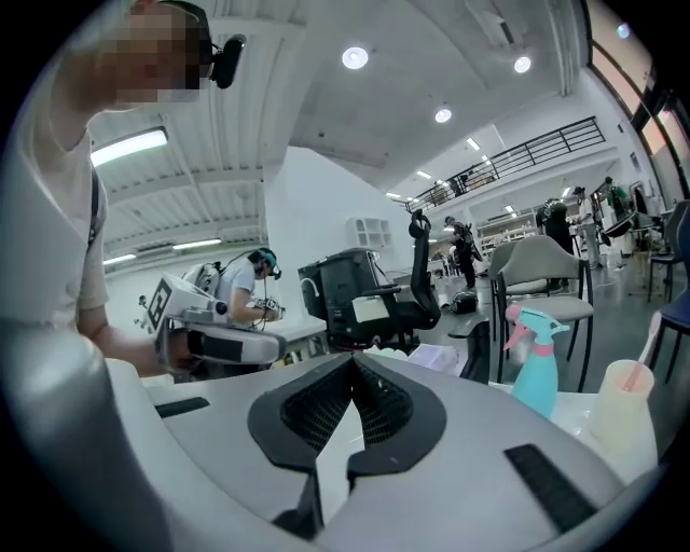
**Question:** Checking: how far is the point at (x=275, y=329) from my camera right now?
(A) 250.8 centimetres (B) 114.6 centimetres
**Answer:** B

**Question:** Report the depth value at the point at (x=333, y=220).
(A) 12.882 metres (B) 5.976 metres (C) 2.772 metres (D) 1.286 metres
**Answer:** C

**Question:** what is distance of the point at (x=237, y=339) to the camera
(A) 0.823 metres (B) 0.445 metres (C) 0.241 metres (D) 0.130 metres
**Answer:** D

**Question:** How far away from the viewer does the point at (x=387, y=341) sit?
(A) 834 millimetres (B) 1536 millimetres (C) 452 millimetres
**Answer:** B

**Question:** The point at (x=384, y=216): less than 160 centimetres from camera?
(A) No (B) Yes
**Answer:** A

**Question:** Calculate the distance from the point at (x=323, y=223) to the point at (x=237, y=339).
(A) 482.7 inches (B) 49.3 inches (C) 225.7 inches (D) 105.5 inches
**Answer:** D

